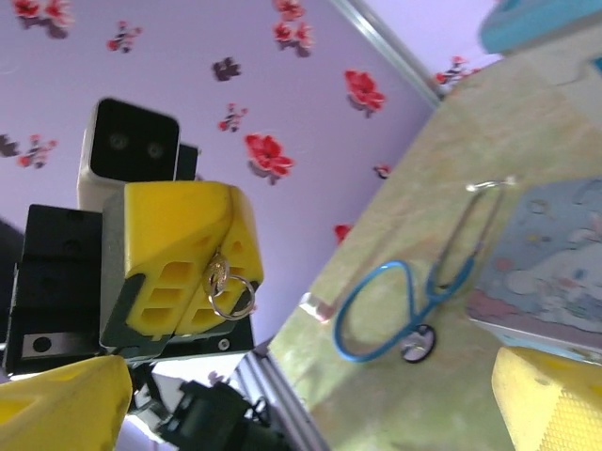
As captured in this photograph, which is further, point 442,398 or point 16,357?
point 442,398

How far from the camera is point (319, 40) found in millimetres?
810

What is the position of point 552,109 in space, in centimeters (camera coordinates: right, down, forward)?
(32.8, -15.4, 47.7)

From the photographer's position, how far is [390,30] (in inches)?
32.49

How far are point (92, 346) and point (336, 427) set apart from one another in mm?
349

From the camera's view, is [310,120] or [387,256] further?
[310,120]

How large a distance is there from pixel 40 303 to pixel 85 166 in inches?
2.67

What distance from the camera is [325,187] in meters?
0.821

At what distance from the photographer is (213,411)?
1.320 feet

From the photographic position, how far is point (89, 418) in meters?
0.079

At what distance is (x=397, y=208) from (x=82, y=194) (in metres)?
0.547

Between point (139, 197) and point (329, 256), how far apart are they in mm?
719

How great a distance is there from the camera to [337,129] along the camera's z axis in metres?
0.827

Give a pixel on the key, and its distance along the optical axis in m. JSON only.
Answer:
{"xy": [219, 272], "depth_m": 0.122}

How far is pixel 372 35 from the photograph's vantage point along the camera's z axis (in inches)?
32.79

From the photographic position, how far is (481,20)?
2.200ft

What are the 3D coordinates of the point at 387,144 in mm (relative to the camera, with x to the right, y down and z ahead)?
(197, -194, 866)

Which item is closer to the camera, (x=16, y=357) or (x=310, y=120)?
(x=16, y=357)
